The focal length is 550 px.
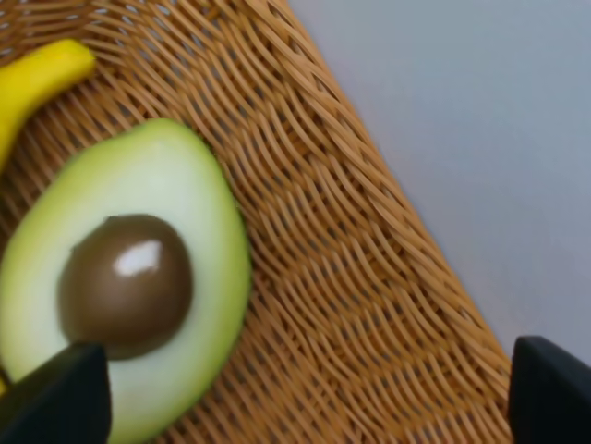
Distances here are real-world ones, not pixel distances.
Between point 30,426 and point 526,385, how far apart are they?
0.296ft

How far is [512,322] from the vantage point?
21.8cm

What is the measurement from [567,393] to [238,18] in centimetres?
15.6

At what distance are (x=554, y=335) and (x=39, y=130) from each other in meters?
0.205

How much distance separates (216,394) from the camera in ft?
0.720

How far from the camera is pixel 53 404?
0.095 m

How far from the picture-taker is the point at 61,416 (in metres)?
0.098

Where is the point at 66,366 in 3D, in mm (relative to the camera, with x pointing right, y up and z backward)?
(-42, -26, -102)

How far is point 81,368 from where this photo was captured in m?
0.105

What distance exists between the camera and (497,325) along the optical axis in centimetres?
22.2

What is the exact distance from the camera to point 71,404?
101 mm

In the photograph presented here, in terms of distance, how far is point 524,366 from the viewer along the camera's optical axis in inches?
4.41

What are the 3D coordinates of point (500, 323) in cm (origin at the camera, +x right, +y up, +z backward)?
(8.1, -3.8, -22.1)

